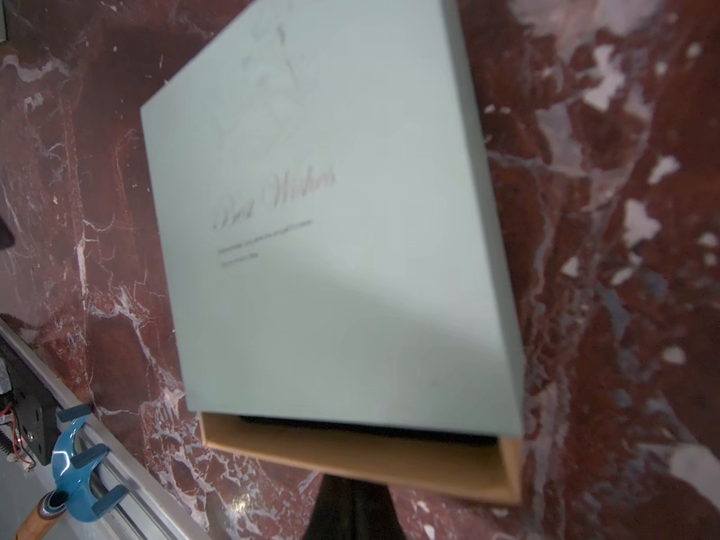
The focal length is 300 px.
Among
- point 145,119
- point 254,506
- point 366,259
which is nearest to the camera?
point 366,259

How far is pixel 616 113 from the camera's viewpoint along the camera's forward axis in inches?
2.82

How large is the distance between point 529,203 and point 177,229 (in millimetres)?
104

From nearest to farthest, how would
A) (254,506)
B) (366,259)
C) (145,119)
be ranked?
(366,259) < (145,119) < (254,506)

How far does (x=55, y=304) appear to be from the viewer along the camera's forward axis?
0.787 ft

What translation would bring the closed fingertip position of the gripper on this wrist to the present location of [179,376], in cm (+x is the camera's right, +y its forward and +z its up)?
(-10.0, 7.3, -0.5)

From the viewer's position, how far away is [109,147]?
0.173 meters

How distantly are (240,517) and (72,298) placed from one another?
0.645 ft

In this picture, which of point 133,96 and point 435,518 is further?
point 133,96

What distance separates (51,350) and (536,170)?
1.238 feet

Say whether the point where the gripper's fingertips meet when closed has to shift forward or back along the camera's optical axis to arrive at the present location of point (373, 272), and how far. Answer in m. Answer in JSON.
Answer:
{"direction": "back", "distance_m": 0.029}

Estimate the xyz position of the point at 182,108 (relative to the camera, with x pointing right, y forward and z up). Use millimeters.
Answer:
(-54, 91, 46)

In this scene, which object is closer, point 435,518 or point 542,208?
point 542,208

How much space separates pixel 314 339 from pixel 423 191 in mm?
40

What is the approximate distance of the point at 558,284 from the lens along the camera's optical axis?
81mm

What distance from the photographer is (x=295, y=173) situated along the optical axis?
0.074 metres

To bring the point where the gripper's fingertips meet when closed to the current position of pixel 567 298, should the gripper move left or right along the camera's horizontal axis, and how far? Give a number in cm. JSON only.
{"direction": "right", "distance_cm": 5.6}

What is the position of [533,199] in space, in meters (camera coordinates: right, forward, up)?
(0.046, 0.081, 0.017)

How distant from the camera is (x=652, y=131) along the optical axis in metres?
0.069

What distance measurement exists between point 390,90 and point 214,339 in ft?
0.254

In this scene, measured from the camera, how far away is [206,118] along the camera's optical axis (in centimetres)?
8.7

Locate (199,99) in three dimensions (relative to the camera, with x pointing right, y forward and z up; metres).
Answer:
(-0.047, 0.088, 0.047)

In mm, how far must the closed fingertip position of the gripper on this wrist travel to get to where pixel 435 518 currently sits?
42

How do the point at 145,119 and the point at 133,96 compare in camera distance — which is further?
the point at 133,96

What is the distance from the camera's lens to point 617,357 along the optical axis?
0.077 meters

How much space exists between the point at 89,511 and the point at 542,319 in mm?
337

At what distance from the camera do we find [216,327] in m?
0.088
